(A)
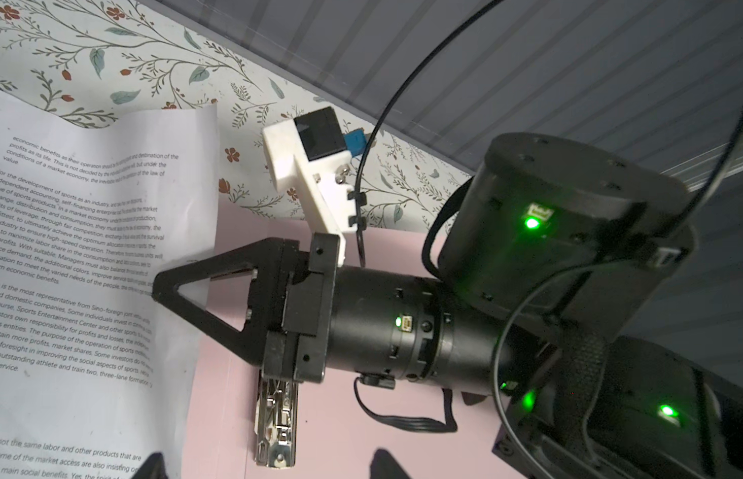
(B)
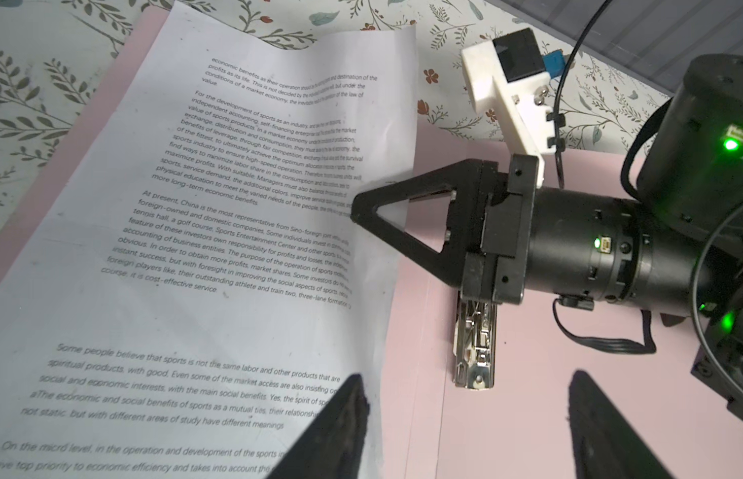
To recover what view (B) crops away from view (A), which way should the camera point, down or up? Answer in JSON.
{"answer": "up"}

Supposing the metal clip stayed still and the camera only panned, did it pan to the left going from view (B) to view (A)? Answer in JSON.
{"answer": "no"}

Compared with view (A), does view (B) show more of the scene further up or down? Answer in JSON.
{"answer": "down"}

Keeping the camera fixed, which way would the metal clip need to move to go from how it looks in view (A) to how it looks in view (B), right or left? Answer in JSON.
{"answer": "right"}

